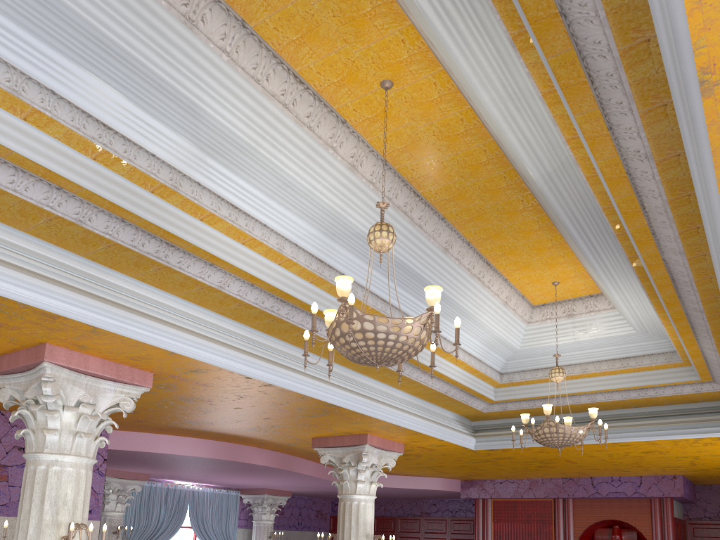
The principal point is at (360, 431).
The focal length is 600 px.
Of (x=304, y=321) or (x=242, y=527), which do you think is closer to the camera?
(x=304, y=321)

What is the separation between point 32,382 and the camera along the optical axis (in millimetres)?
5285

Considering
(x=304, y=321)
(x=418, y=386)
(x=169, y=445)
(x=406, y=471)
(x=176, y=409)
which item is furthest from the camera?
(x=406, y=471)

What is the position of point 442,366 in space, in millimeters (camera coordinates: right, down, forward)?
(1082, -854, 7888)

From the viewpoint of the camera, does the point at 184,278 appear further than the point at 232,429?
No

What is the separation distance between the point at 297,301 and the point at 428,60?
2.29 meters

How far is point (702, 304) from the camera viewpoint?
5.11m

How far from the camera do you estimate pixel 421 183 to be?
216 inches

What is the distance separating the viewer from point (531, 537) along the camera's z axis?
1436 cm

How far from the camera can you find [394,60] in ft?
13.4

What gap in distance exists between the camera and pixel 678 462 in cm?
1063

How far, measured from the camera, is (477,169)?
5244 mm

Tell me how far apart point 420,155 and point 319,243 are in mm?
1144

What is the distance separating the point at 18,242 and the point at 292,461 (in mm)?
7653

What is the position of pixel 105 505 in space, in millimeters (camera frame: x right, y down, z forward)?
(-5386, 1564, 12725)

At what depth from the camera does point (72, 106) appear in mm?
3641

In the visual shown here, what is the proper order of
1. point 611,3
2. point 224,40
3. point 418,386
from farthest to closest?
point 418,386 → point 224,40 → point 611,3

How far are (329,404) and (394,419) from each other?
4.16ft

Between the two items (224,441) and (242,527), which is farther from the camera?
(242,527)

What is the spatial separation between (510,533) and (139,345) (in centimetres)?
1159

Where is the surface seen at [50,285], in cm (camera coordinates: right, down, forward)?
(-214, -101, 416)

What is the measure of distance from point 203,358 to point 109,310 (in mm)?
992

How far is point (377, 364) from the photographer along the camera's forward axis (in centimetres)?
393
